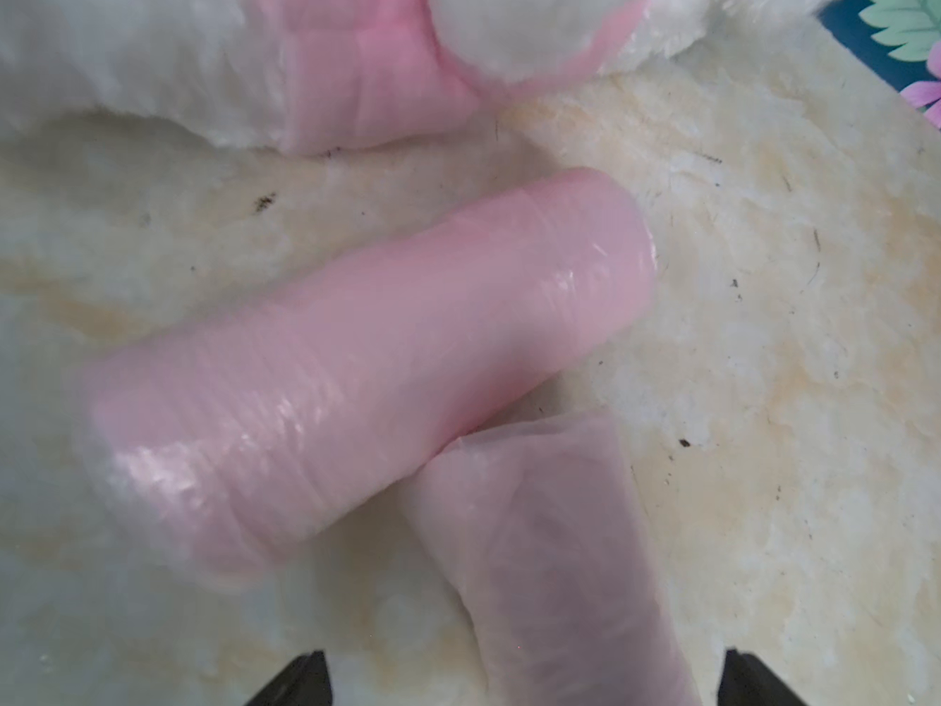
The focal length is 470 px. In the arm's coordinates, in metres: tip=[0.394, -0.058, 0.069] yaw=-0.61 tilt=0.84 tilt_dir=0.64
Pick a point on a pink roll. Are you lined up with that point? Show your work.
Pink roll: at (575, 606)
Spot straight below the gripper: (514, 666)
Error right in the picture ≈ 0.012 m
Error up in the picture ≈ 0.012 m
Picture right, in the arm's axes = (cos(yaw), sin(yaw)) = (cos(-0.61), sin(-0.61)) = (0.820, -0.573)
Picture up, in the arm's axes = (-sin(yaw), cos(yaw)) = (0.573, 0.820)
Move = error right × picture right + error up × picture up = 0.012 × (0.820, -0.573) + 0.012 × (0.573, 0.820) = (0.017, 0.003) m
New position = tip + move = (0.394, -0.058) + (0.017, 0.003) = (0.411, -0.055) m
Length of the move = √(0.017² + 0.003²) = 0.017 m
Lined up (within 0.02 m)? 0.017 < 0.02, so yes
